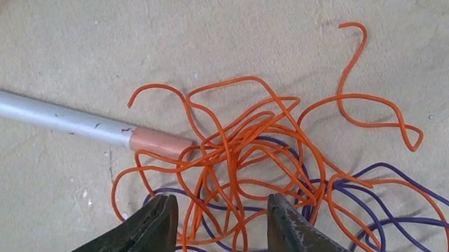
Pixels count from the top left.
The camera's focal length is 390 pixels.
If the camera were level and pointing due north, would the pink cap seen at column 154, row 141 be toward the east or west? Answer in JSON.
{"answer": "west"}
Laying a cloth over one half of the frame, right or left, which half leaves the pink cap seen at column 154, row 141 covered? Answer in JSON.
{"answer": "left"}
